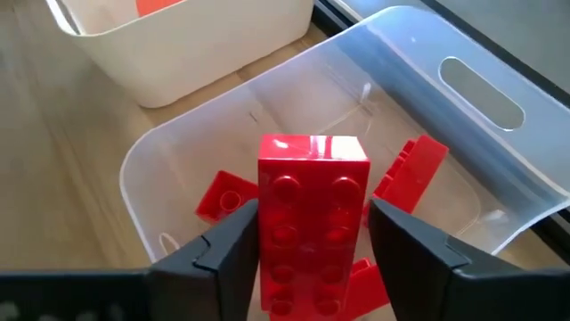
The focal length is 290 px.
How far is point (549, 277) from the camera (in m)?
0.039
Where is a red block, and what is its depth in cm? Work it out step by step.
Position in the image: (311, 222)
Edge pixels: (259, 227), (359, 227)
Apparent size = 359 - 259 = 100 px
Physical size ≈ 3.1 cm
Depth = focal length · physical size / apparent size = 290 · 3.1 / 100 = 9.0 cm
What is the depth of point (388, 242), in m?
0.087
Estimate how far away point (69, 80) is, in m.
0.257
